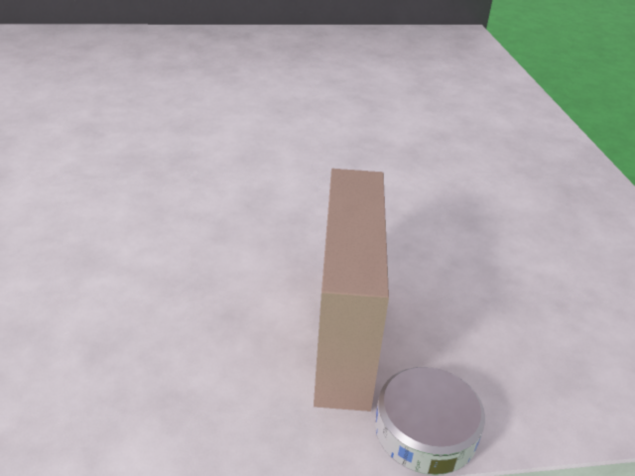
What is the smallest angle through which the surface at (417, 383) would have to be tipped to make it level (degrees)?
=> 0°.
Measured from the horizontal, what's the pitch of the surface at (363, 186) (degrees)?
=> 0°.
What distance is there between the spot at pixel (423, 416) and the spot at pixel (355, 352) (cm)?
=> 7 centimeters.
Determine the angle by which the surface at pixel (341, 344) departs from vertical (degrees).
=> 0°.
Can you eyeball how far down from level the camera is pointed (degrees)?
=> 38°.
